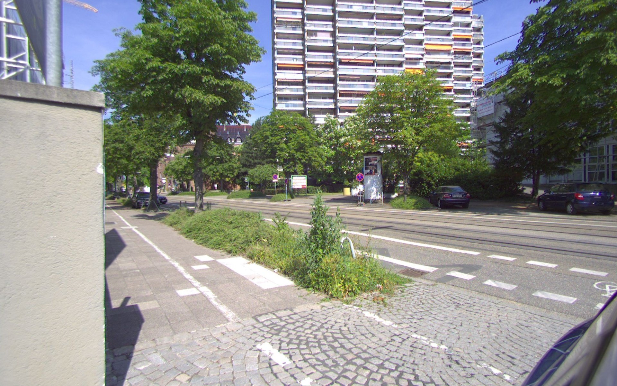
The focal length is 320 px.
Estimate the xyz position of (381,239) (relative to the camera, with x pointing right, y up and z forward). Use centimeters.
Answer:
(225, -140, 929)

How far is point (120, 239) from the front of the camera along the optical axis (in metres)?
9.49

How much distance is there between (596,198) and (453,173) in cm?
1234

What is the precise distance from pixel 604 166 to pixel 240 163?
55150 millimetres

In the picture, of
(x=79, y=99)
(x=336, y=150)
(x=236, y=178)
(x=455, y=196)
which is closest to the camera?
(x=79, y=99)

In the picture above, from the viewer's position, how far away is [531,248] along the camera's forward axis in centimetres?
731

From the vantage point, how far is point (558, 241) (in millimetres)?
7953

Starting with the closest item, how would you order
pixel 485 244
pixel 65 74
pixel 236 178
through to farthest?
1. pixel 65 74
2. pixel 485 244
3. pixel 236 178

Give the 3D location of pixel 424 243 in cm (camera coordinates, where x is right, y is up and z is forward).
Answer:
(321, -139, 851)

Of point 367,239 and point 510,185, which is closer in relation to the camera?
point 367,239

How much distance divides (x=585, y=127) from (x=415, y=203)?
12.3 m

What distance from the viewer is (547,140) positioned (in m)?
19.5

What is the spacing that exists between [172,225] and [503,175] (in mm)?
22748

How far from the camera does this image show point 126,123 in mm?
25348

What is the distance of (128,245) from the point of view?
8428 mm

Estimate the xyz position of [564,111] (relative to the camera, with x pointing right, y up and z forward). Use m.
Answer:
(14.03, 4.04, 17.19)

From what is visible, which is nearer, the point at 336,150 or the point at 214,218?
the point at 214,218

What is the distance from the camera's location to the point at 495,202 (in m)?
22.2

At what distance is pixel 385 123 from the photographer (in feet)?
84.1

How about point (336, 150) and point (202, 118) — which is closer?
point (202, 118)

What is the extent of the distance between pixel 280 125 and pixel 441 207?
75.4 ft

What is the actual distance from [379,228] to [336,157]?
134 ft

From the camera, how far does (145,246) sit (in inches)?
323
